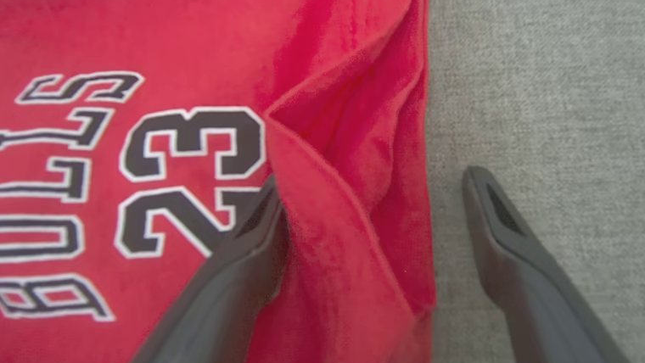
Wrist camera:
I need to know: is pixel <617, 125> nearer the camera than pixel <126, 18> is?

Yep

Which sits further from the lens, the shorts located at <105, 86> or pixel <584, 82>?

shorts located at <105, 86>

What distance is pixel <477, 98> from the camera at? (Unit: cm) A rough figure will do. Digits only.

11

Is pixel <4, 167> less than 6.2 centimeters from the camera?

Nope

